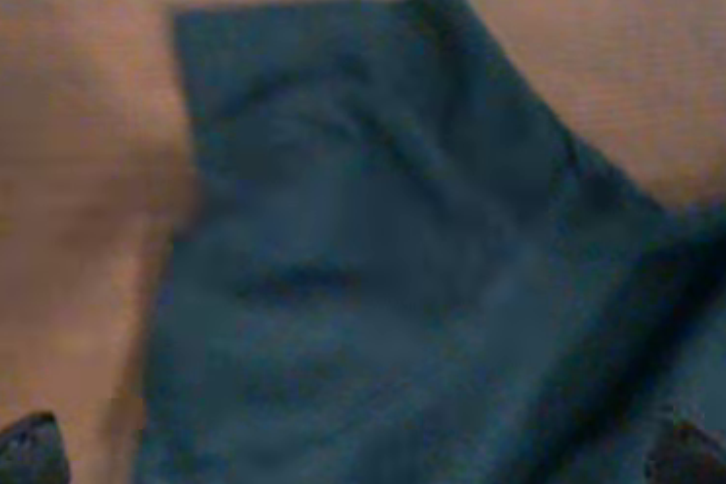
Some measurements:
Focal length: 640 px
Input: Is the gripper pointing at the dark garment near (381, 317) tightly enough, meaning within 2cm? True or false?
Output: False.
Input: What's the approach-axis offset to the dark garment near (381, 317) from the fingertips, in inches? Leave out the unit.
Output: 4.0
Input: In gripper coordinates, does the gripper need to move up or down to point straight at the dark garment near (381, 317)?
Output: down
